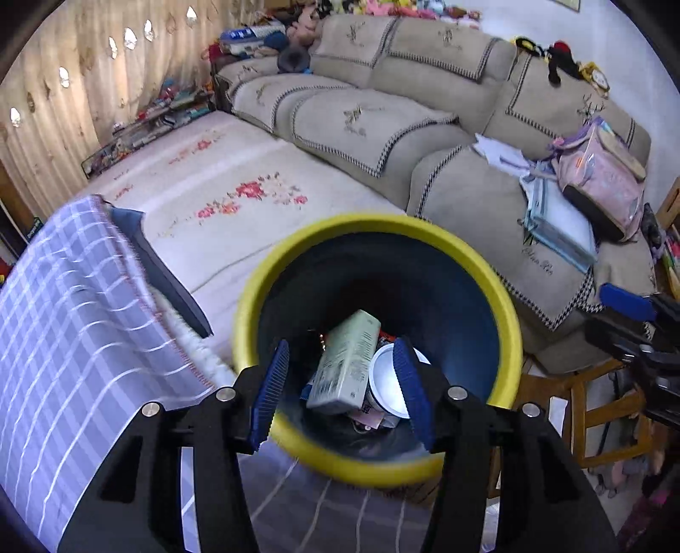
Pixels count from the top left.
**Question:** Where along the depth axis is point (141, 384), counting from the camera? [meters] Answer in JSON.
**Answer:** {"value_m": 0.112}

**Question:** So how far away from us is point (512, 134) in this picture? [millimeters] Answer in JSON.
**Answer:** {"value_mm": 822}

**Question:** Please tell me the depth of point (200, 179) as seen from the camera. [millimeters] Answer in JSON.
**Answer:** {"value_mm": 1085}

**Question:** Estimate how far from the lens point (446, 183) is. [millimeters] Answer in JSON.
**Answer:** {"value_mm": 705}

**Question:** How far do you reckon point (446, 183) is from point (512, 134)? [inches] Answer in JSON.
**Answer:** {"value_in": 22.5}

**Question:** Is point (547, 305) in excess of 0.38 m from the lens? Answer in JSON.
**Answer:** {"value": true}

